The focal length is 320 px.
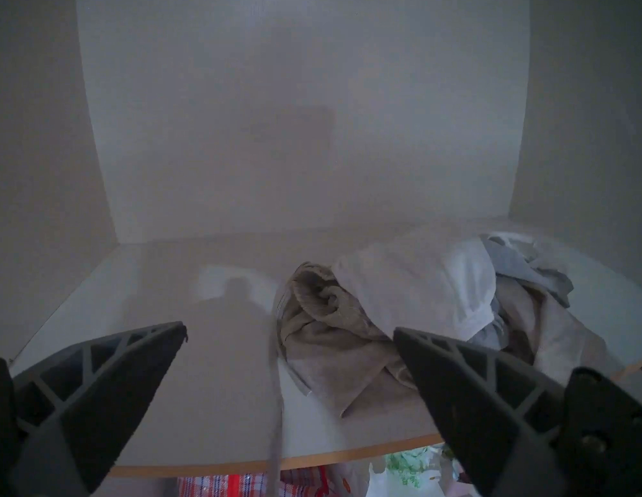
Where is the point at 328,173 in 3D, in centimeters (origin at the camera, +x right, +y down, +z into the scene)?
(2.0, -16.4, 68.0)

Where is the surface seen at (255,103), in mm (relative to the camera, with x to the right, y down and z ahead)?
(-125, -288, 593)

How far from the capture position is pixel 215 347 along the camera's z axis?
362 millimetres

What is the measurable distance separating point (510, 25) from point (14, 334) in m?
1.079

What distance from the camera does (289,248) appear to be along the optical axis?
24.87 inches

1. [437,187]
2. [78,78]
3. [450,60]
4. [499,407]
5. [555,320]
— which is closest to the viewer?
[499,407]

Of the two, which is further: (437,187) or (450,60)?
(437,187)

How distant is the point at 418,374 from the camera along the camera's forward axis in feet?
0.328

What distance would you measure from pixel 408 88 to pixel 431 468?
3.413 ft

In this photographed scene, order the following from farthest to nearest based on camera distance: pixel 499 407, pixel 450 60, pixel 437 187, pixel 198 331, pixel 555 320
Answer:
1. pixel 437 187
2. pixel 450 60
3. pixel 198 331
4. pixel 555 320
5. pixel 499 407

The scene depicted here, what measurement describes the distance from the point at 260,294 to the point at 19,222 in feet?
1.171

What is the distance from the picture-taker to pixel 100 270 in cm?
53.7

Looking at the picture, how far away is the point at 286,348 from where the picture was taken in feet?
1.118

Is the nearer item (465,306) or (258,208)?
(465,306)

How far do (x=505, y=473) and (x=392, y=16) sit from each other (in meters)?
0.734

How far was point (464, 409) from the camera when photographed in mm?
77

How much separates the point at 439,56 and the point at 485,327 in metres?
0.588

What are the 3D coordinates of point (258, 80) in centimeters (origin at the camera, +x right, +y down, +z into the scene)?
(-11.8, -32.8, 57.7)

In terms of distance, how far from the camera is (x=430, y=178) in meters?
0.734

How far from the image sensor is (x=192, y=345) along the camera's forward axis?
1.190 ft

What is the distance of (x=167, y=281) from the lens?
1.660 feet

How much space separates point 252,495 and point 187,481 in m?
0.165
